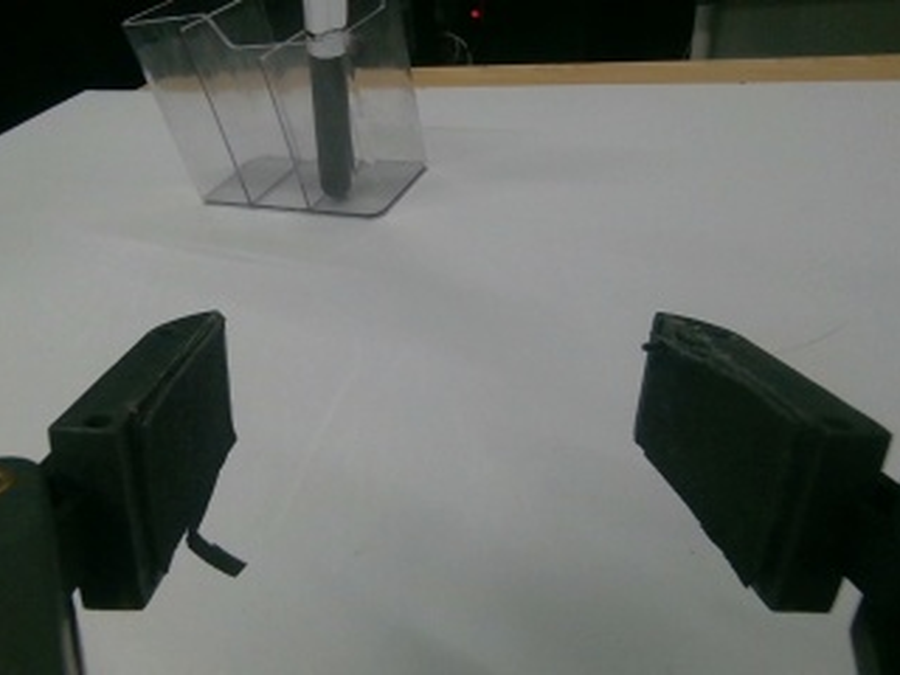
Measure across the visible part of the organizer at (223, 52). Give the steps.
Real span: about 13.4 cm
Opposite edges: (161, 108), (414, 108)
Span in the image = 414 - 161 = 253 px
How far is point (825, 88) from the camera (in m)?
0.311
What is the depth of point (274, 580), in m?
0.167
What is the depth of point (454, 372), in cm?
21.4
